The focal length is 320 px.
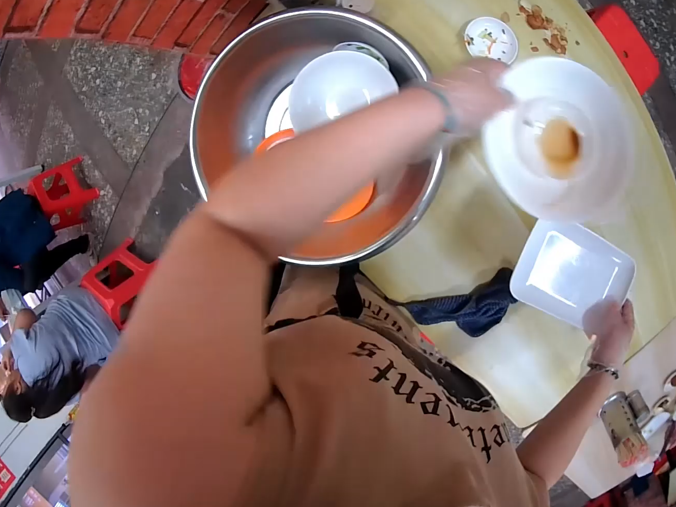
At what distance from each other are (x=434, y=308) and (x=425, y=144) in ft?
1.416

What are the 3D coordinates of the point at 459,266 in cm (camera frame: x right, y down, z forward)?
(22.8, 2.4, 57.2)

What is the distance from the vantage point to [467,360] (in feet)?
2.204

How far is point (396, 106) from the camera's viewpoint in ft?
0.756

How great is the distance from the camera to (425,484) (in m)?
0.148

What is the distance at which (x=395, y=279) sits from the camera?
2.013 feet

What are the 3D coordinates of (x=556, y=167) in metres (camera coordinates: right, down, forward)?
(0.239, -0.095, 0.280)

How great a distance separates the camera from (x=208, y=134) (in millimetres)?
526

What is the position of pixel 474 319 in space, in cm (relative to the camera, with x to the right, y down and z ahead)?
(27.0, 13.1, 58.2)

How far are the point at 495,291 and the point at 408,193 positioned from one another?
26.9 cm

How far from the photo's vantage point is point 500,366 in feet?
2.172

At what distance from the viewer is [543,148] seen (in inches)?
10.98

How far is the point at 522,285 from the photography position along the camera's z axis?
0.388 meters

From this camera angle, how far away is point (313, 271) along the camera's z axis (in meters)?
0.592
